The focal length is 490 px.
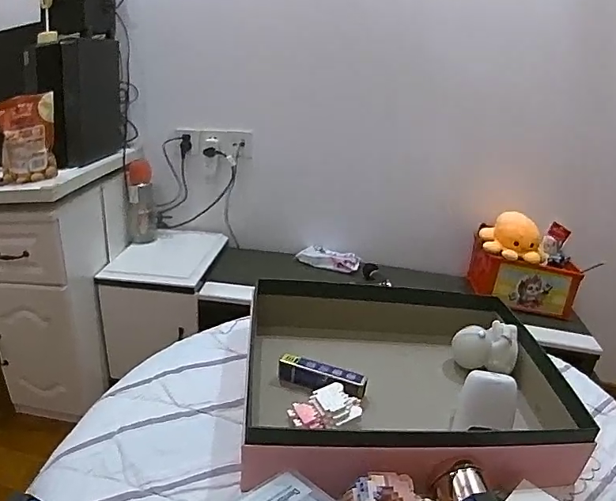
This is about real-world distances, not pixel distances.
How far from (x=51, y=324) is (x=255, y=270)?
60.8cm

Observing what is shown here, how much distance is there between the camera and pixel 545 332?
1.282m

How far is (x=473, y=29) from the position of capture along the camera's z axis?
1.334 meters

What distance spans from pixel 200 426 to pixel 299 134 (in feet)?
4.050

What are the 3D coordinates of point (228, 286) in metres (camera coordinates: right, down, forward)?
(-0.216, 0.098, 1.323)

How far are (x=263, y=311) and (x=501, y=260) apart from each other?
102.2cm

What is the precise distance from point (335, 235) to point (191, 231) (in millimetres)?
477

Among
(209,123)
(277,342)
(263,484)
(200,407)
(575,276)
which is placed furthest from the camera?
(209,123)

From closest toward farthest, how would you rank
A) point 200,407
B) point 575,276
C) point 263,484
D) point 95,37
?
point 263,484, point 200,407, point 95,37, point 575,276

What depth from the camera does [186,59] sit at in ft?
4.667

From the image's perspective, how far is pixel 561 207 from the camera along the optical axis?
1.489 m

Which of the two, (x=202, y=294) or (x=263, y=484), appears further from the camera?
(x=202, y=294)

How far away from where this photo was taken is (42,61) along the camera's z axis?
1.099 metres

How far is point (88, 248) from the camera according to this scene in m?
1.228

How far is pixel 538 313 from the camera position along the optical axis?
4.524 ft

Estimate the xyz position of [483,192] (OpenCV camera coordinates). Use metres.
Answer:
(0.564, -0.204, 1.499)

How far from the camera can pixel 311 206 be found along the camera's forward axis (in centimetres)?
155.9

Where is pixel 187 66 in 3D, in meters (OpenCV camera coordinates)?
(-0.356, -0.592, 1.431)

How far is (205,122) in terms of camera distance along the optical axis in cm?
148.9

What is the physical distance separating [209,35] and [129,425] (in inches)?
52.52

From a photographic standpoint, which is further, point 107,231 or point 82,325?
point 107,231

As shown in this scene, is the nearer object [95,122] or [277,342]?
[277,342]

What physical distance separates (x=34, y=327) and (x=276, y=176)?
854 mm
